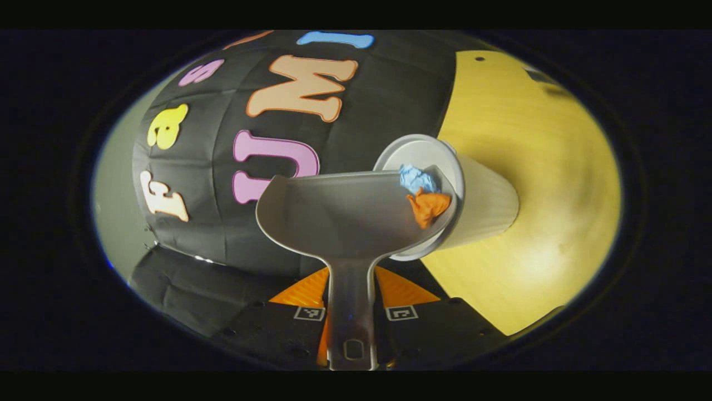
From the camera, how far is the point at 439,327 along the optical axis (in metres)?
0.05

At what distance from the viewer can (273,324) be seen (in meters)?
0.05

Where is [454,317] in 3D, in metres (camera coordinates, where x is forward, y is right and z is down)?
(0.055, 0.045, 0.058)

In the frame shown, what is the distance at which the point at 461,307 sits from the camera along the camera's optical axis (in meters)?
0.06

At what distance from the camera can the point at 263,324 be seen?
2.04 inches

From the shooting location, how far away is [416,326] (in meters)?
0.06

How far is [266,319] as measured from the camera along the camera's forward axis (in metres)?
0.06

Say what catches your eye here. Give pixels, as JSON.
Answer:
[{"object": "grey dustpan", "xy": [339, 211]}, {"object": "blue paper wad", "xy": [417, 179]}, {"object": "orange paper wad", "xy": [427, 207]}, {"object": "pale ribbed garbage bin", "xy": [484, 209]}]

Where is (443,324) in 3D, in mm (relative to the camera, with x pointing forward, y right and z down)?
(52, 38, 59)

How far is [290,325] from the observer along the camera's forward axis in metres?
0.06

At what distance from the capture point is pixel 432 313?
6.1 cm
